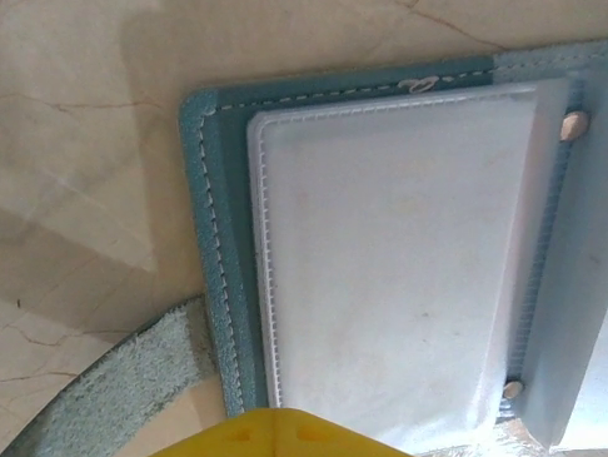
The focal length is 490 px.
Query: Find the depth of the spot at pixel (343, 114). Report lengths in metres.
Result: approximately 0.086m
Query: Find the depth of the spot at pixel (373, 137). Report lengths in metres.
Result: approximately 0.089m
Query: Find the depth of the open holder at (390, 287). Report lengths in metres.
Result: approximately 0.103m
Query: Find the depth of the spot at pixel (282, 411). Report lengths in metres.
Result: approximately 0.086m
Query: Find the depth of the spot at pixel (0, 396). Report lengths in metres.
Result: approximately 0.098m
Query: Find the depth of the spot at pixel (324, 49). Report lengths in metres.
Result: approximately 0.087m
